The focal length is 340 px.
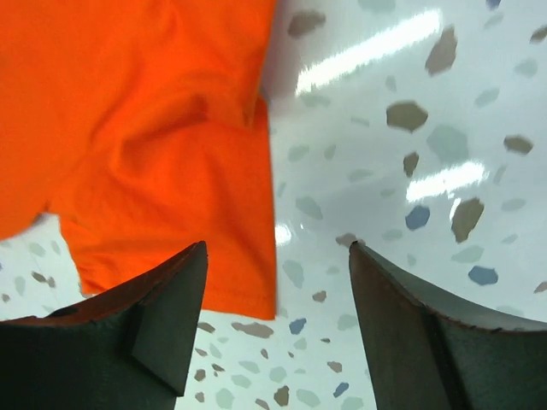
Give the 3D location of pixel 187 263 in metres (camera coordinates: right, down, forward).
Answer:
(-0.032, 0.019, 0.117)

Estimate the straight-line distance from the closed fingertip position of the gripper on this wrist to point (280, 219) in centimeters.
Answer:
6.6

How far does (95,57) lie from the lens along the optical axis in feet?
0.68

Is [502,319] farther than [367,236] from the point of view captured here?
No

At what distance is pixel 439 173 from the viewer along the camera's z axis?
0.18 metres

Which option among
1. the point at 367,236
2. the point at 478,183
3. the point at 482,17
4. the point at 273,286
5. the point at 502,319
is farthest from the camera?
the point at 273,286

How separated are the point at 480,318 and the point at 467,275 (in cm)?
14.8

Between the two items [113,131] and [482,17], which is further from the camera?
[113,131]

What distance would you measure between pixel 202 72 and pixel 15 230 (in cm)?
21.1

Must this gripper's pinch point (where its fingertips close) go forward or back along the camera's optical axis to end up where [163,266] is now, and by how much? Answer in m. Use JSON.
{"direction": "back", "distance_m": 0.037}

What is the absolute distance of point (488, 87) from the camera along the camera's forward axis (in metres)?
0.17

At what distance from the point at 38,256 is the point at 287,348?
217mm

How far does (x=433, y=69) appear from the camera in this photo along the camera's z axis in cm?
17.1

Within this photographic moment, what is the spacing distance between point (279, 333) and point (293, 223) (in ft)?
0.28

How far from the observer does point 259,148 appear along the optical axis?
0.668 feet

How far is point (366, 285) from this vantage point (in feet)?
0.40

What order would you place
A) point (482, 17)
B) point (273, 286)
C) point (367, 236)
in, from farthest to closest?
point (273, 286) > point (367, 236) > point (482, 17)

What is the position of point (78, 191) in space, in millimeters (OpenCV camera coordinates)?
(-145, -13, 239)

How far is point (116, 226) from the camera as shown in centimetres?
24.0

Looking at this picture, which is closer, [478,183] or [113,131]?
[478,183]

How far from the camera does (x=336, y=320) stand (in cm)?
22.5

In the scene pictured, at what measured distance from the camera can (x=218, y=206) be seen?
0.22m

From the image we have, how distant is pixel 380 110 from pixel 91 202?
205 mm

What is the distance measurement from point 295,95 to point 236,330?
0.17 meters

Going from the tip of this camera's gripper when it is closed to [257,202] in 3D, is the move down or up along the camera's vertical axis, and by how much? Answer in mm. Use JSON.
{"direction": "up", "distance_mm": 23}

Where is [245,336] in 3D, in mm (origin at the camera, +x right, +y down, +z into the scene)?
(-26, 93, 247)

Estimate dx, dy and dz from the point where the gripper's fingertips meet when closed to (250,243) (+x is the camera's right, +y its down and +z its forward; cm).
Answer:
(-1.8, 0.4, 7.3)
